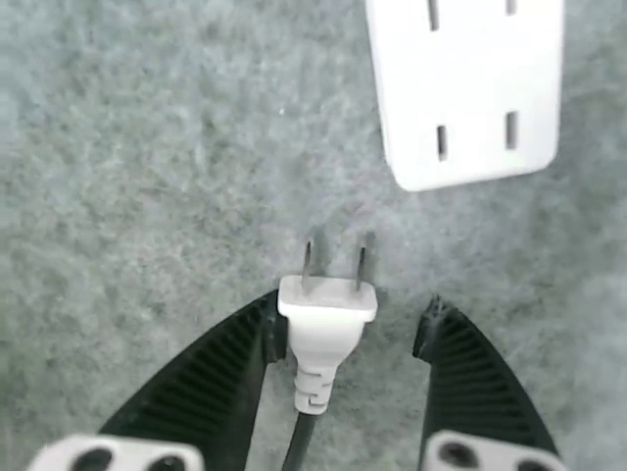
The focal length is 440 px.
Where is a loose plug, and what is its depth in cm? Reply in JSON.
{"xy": [327, 303], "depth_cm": 10.7}
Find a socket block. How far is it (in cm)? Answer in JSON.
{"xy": [469, 87], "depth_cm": 7.6}
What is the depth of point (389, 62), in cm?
7.5
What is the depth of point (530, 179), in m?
0.102
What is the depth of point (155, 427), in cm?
7.9
